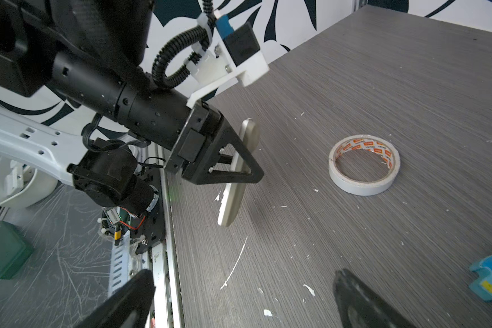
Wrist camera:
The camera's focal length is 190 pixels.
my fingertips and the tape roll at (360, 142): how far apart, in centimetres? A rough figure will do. 30 cm
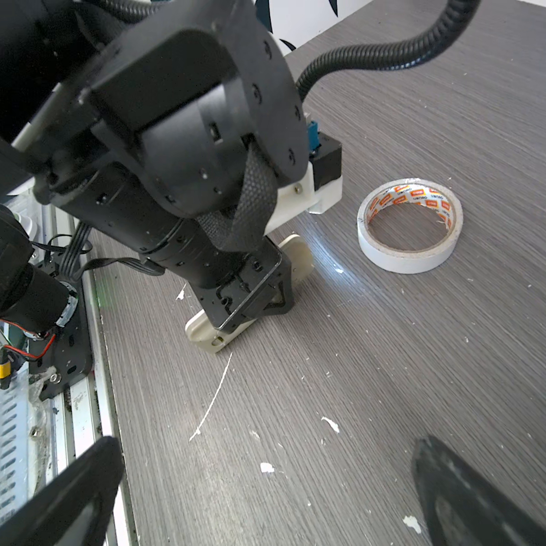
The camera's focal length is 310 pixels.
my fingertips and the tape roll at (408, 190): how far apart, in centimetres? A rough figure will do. 29 cm
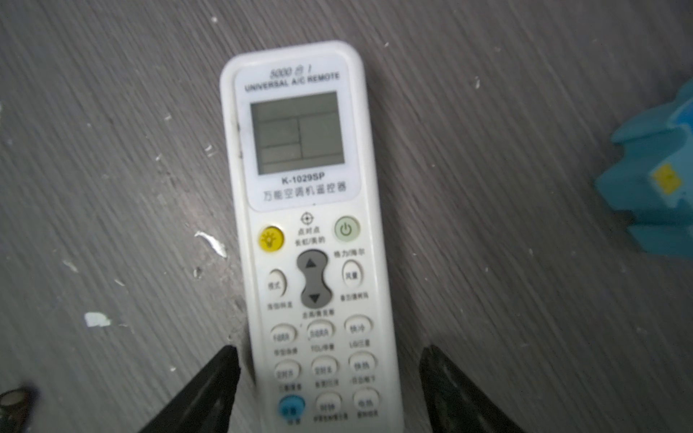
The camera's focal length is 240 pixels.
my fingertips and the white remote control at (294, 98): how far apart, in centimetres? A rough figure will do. 9 cm
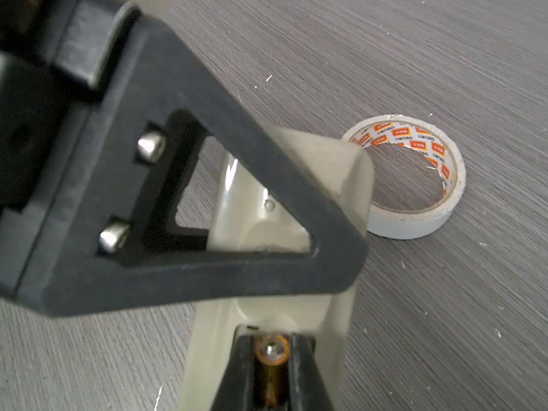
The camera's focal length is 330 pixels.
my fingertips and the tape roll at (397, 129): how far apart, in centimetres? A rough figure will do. 22 cm
